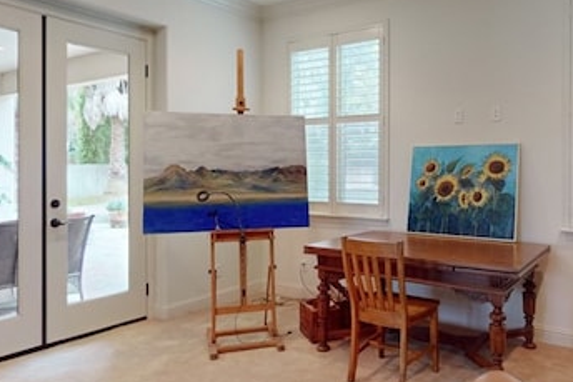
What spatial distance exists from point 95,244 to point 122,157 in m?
0.71

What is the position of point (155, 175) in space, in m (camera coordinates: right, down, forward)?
(-0.91, -0.12, 3.60)

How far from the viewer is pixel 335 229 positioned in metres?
4.73

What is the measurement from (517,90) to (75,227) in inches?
139

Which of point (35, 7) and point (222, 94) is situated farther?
point (222, 94)

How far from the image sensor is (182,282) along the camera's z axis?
455 cm

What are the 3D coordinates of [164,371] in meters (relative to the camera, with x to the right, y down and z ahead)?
(-0.76, 1.13, 3.36)

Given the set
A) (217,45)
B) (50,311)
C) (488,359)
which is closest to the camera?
(488,359)

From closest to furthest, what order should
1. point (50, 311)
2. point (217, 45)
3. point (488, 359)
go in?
point (488, 359), point (50, 311), point (217, 45)

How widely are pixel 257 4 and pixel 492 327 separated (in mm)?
3708

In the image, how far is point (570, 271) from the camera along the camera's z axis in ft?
11.3

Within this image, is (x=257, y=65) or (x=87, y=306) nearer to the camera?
(x=87, y=306)

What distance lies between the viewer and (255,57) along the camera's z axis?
16.8 ft

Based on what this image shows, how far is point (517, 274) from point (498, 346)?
540 mm

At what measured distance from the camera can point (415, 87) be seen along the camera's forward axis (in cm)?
411

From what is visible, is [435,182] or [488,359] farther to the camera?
[435,182]

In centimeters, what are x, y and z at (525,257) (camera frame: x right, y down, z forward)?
(154, 43, 309)

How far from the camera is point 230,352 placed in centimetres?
363

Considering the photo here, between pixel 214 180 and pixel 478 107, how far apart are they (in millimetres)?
2151

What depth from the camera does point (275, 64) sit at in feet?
16.6

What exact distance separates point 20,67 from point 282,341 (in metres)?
2.70

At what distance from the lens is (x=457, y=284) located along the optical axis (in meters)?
3.09

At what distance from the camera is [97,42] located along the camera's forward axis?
13.1 ft
